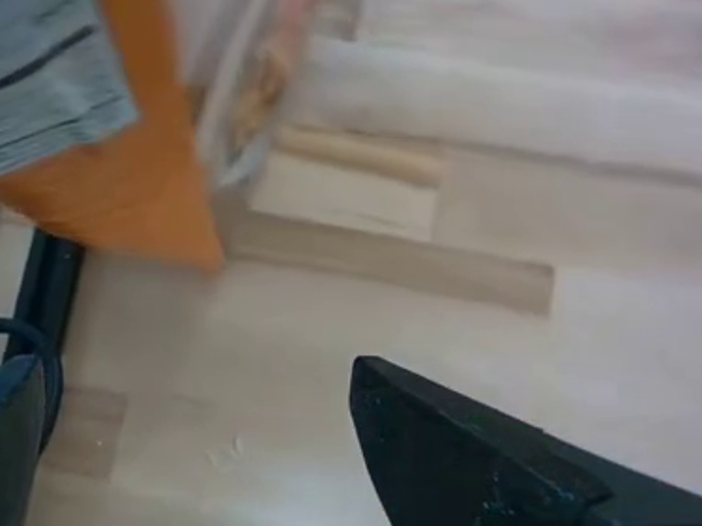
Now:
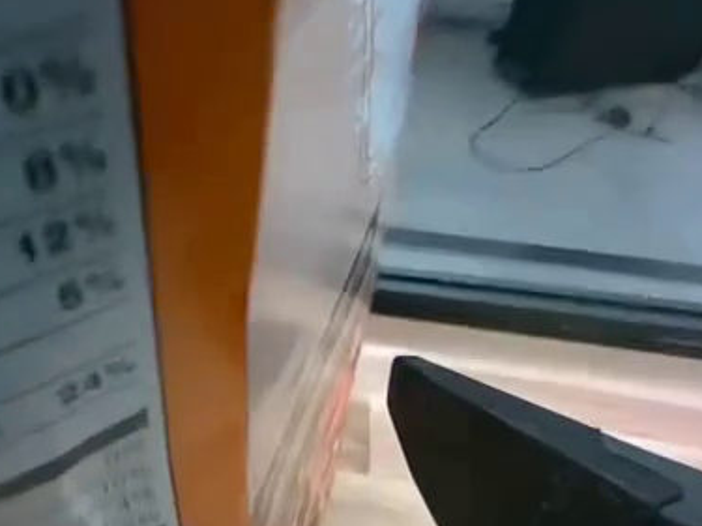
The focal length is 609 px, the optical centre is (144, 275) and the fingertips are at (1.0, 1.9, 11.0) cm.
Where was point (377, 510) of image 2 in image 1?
[362, 71]
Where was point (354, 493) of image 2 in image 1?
[336, 57]
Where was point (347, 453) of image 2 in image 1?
[327, 21]
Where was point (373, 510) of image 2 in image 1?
[358, 72]
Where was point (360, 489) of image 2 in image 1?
[347, 54]
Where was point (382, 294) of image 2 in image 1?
out of view
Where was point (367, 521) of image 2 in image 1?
[350, 81]
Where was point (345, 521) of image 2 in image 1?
[329, 83]
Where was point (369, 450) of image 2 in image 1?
[358, 18]
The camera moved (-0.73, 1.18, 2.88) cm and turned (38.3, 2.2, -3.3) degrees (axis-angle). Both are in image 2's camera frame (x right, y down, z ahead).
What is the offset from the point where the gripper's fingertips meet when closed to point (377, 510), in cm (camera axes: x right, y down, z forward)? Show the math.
Match in image 1: (362, 71)
Lens distortion: small
Corrected for the turn = (362, 71) rotated by (-38.3, -2.2, 3.3) degrees = (337, 506)
Shift in x = 337 - 377 = -40 px
Pixels from centre = 337 - 144 = 193 px
Depth = (focal length * move right - pixels from centre * move ahead) / shift = (609 * (-0.73) - 193 * 2.88) / (-40) = (-444.57 - 555.84) / (-40) = -1000.41 / (-40) = 25.0 cm
Right of the camera = (x - centre x) * depth / focal length = (377 - 144) * 25.0 / 609 = 9.6 cm
Down from the camera = (y - centre y) * depth / focal length = (510 - 275) * 25.0 / 609 = 9.6 cm
From the fingertips = (right, down, depth) - fingertips = (9.6, 9.6, 25.0) - (1.0, 1.9, 11.0) = (8.6, 7.7, 14.0) cm
Between the fingers? no
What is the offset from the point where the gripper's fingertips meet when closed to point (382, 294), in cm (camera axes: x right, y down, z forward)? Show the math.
Match in image 1: out of view, so can't triangulate
Estimated depth ≈ 34.6 cm
Right of the camera = (x - centre x) * depth / focal length = (382 - 144) * 34.6 / 609 = 13.5 cm
Down from the camera = (y - centre y) * depth / focal length = (294 - 275) * 34.6 / 609 = 1.1 cm
From the fingertips = (right, down, depth) - fingertips = (13.5, 1.1, 34.6) - (1.0, 1.9, 11.0) = (12.5, -0.8, 23.6) cm
Between the fingers? no
